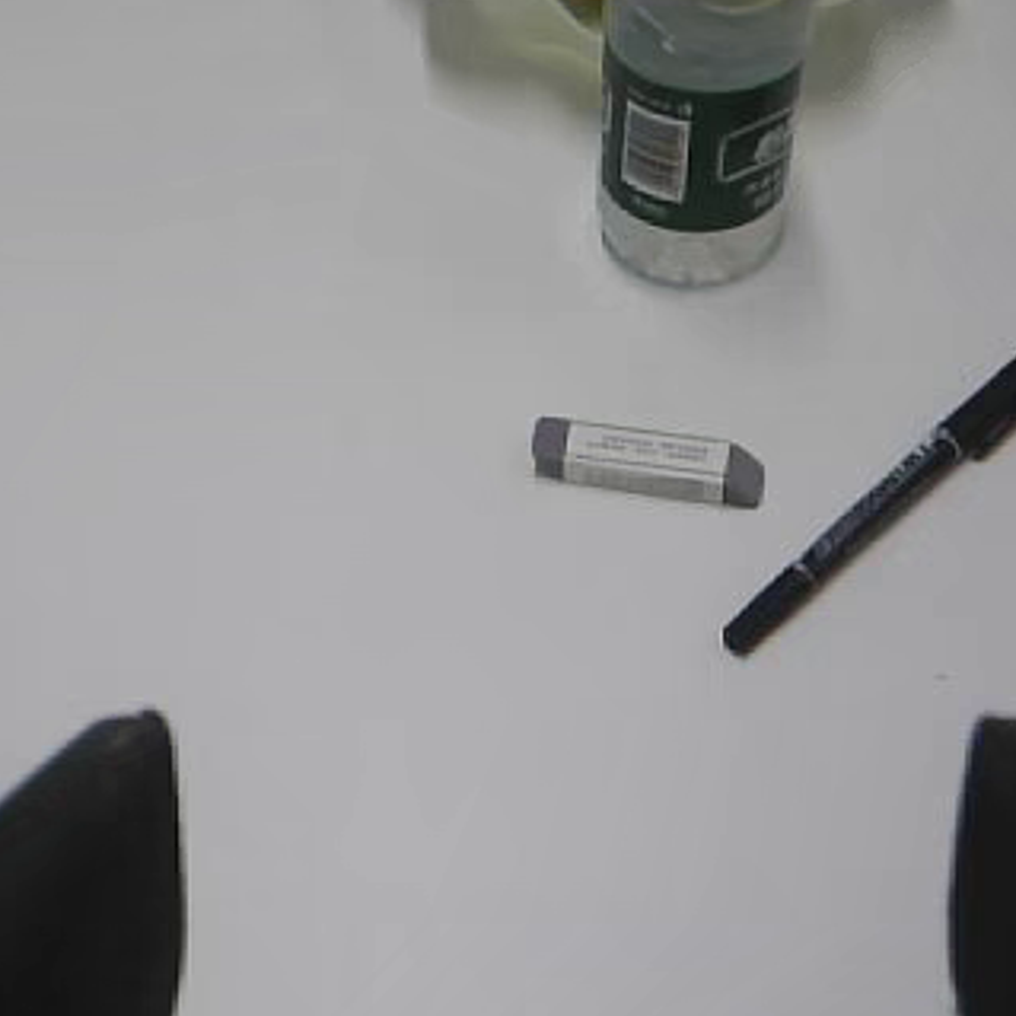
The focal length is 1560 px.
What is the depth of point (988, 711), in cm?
39.4
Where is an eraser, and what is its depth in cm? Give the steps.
Pixel: (692, 466)
Edges: (535, 447), (762, 477)
Size in pixels = √((762 − 535)² + (477 − 447)²) = 229 px
True size ≈ 6.4 cm
Distance from the camera = focal length × true size ÷ size in pixels = 1560 × 6.4 ÷ 229 = 43.6 cm
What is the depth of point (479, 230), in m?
0.512
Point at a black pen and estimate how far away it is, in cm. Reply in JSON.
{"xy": [966, 434], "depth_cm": 44.2}
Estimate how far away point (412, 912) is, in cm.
36.2
